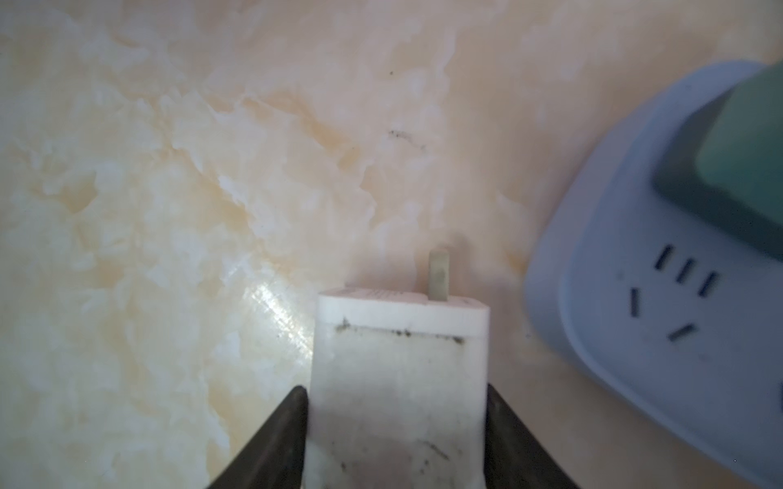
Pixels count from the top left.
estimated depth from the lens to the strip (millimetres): 76
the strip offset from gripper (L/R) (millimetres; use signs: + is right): 80
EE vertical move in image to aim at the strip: up
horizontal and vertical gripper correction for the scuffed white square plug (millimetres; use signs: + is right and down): [2, -21]
